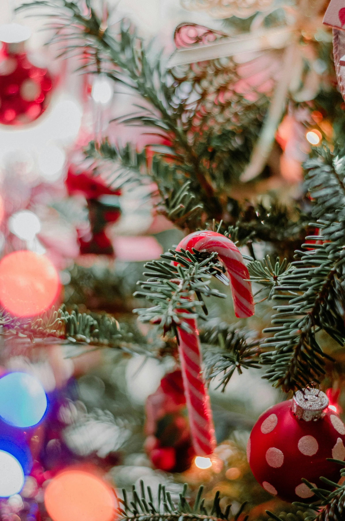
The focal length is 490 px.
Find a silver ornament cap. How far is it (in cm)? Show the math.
Position in the image: (309, 404)
Edge pixels: (291, 407), (328, 400)
Size in the image = sqrt((328 - 291)^2 + (407 - 400)^2) = 38 px
True size: about 2.2 cm
Distance = focal length * true size / size in the image = 490 * 2.2 / 38 = 28.4 cm
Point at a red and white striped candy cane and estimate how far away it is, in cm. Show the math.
Position in the image: (192, 338)
Edge pixels: (197, 453), (223, 236)
Size in the image = sqrt((223 - 197)^2 + (453 - 236)^2) = 219 px
True size: about 12.4 cm
Distance = focal length * true size / size in the image = 490 * 12.4 / 219 = 27.7 cm
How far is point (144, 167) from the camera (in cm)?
38.9
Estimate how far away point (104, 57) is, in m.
0.370
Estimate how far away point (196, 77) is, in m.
0.391
